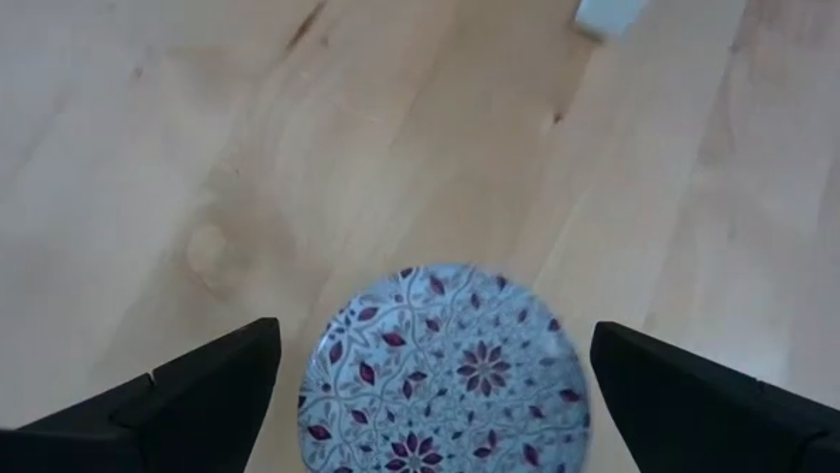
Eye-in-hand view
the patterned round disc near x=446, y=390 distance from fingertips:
0.7 in
